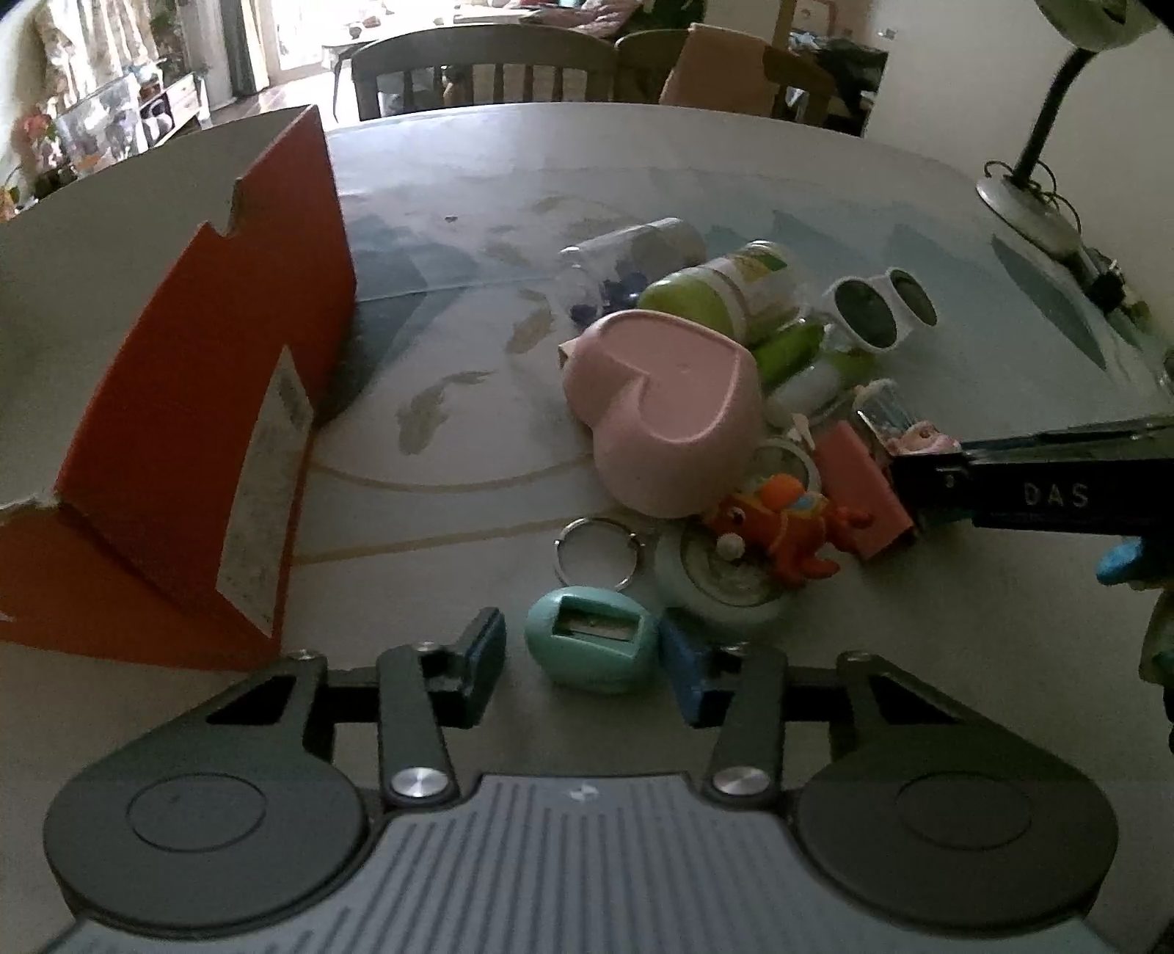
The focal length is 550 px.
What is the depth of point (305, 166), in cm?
17.6
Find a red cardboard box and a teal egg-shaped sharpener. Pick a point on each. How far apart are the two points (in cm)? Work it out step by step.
Red cardboard box: pixel (220, 412), depth ≈ 13.1 cm
Teal egg-shaped sharpener: pixel (591, 642), depth ≈ 15.1 cm
Difference across the image ≈ 12.4 cm
Depth difference = 15.1 − 13.1 = 2.0 cm
Total distance = √(difference across the image² + depth difference²) = √(12.4² + 2.0²) = 12.6 cm
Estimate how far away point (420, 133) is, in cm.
40.3
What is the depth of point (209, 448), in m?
0.126
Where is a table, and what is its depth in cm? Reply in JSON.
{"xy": [454, 221], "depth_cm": 30.9}
